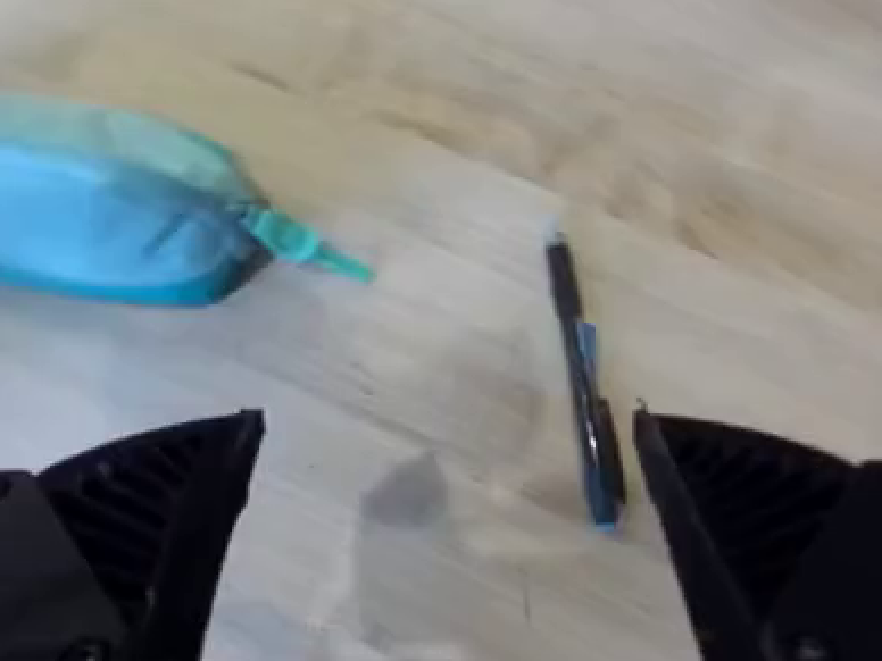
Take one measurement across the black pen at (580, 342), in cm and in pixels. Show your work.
True size ~ 13.4 cm
Edges: (563, 238), (611, 529)
Apparent size = sqrt((611 - 563)**2 + (529 - 238)**2) = 295 px
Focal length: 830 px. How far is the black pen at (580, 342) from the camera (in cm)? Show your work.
Depth = focal length * true size / apparent size = 830 * 13.4 / 295 = 37.7 cm
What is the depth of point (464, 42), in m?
0.411
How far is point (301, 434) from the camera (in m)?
0.389
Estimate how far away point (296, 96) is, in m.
0.413
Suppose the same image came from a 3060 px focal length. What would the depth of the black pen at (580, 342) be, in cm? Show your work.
Depth = focal length * true size / apparent size = 3060 * 13.4 / 295 = 139.0 cm
